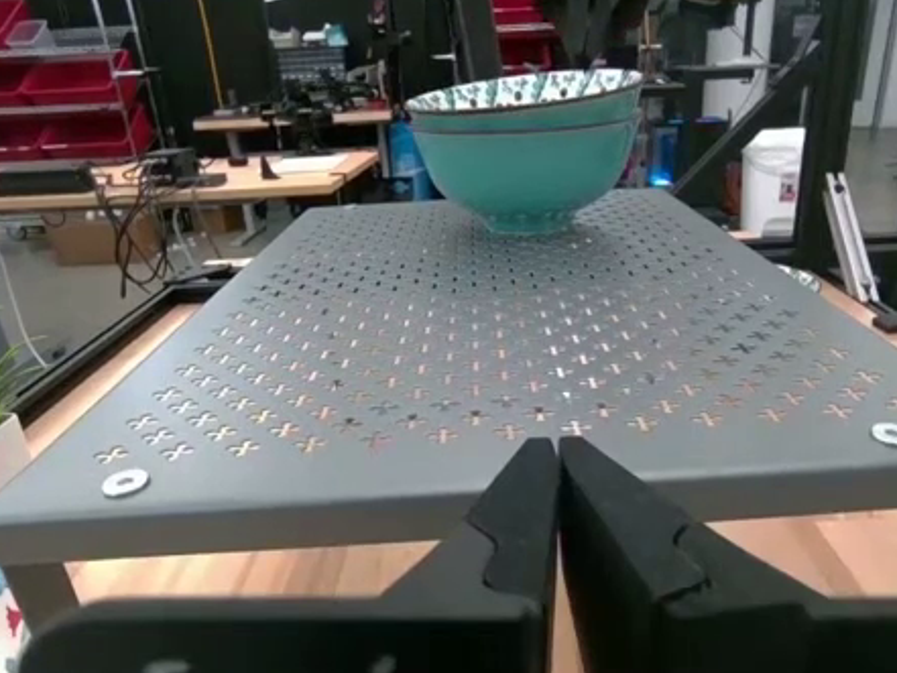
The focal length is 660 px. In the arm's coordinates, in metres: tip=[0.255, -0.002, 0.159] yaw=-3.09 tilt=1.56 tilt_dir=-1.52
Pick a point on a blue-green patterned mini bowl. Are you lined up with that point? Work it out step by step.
Blue-green patterned mini bowl: pixel (483, 110)
Spot straight below the gripper: (561, 564)
Offset right in the image: about -0.014 m
Offset up in the image: about 0.207 m
Image right, in the arm's axes = (cos(yaw), sin(yaw)) = (cos(-3.09), sin(-3.09)) = (-0.999, -0.052)
Image up, in the arm's axes = (-sin(yaw), cos(yaw)) = (0.052, -0.999)
Move = offset right * image right + offset up * image up = -0.014 * (-0.999, -0.052) + 0.207 * (0.052, -0.999) = (0.025, -0.206) m
New position = tip + move = (0.255, -0.002) + (0.025, -0.206) = (0.280, -0.208) m
Distance to move = sqrt(0.025^2 + (-0.206)^2) = 0.208 m
Lined up (within 0.02 m)? 0.208 >= 0.02, so no
